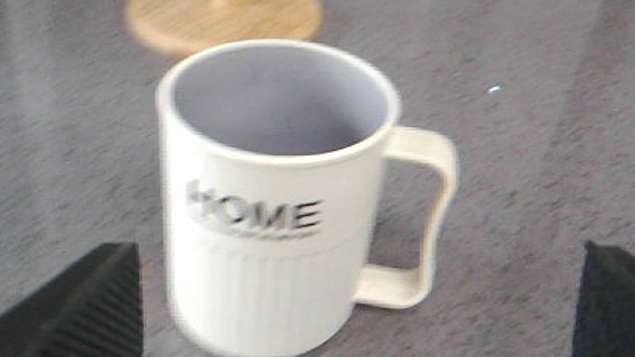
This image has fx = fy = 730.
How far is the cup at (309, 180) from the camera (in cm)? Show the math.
Actual size ≈ 11.8 cm
Opposite edges: (302, 42), (318, 343)
Size in pixels = sqrt((318 - 302)^2 + (343 - 42)^2) = 301 px
Distance from the camera = focal length * actual size / size in pixels = 730 * 11.8 / 301 = 28.6 cm
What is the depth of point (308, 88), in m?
0.298
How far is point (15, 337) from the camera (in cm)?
8.3
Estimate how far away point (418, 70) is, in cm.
48.3
